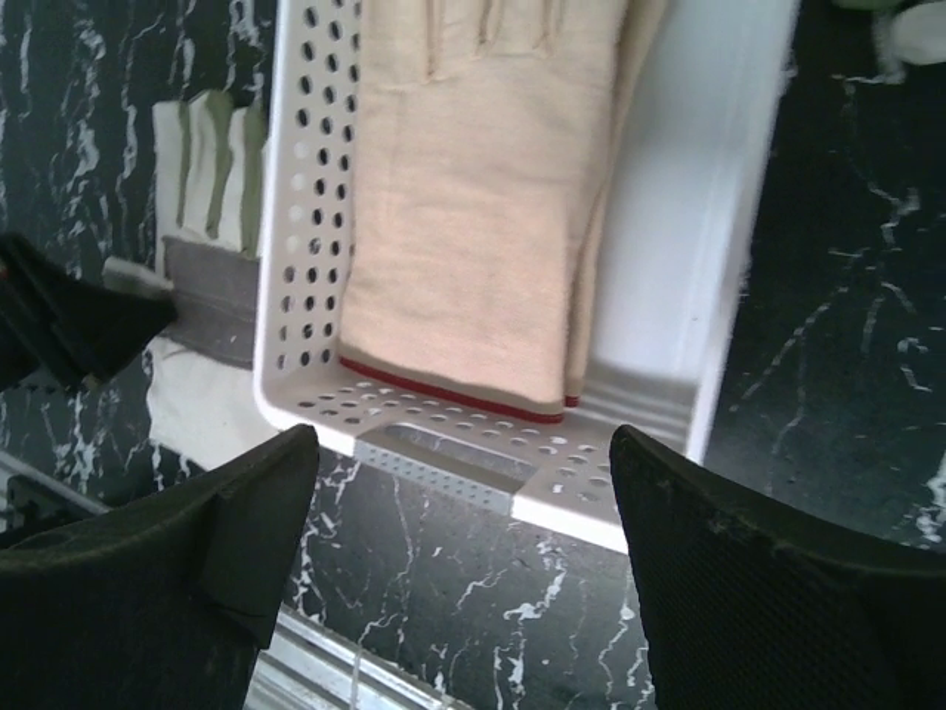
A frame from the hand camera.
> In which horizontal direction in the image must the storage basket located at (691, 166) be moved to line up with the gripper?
left
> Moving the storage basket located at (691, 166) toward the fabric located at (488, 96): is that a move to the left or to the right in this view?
left
